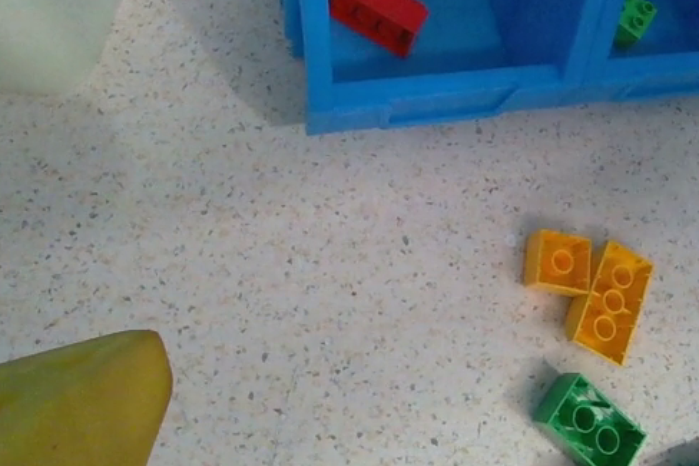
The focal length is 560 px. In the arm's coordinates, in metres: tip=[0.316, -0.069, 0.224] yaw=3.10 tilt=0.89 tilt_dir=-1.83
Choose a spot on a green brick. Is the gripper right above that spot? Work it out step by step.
Green brick: at (579, 417)
Going straight down, the gripper lands at: (334, 378)
Error right in the image ≈ 0.129 m
Error up in the image ≈ -0.018 m
Image right, in the arm's axes = (cos(yaw), sin(yaw)) = (cos(3.10), sin(3.10)) = (-0.999, 0.042)
Image up, in the arm's axes = (-sin(yaw), cos(yaw)) = (-0.042, -0.999)
Move = error right * image right + error up * image up = 0.129 * (-0.999, 0.042) + (-0.018) * (-0.042, -0.999) = (-0.128, 0.023) m
New position = tip + move = (0.316, -0.069) + (-0.128, 0.023) = (0.188, -0.046) m
Distance to move = sqrt((-0.128)^2 + 0.023^2) = 0.130 m
Lined up (within 0.02 m)? 0.130 >= 0.02, so no
